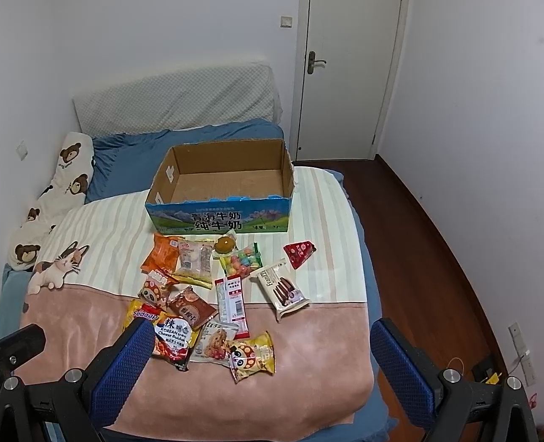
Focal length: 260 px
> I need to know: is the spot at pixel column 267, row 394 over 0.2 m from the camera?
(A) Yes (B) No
(A)
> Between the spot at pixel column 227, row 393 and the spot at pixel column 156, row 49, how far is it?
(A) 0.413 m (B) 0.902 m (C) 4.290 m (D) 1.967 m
(D)
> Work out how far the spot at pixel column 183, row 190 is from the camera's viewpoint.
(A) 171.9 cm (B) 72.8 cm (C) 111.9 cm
(B)
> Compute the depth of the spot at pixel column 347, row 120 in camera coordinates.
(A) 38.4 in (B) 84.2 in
(B)
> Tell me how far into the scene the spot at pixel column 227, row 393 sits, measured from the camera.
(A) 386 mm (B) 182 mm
(A)
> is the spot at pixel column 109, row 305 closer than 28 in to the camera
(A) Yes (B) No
(A)
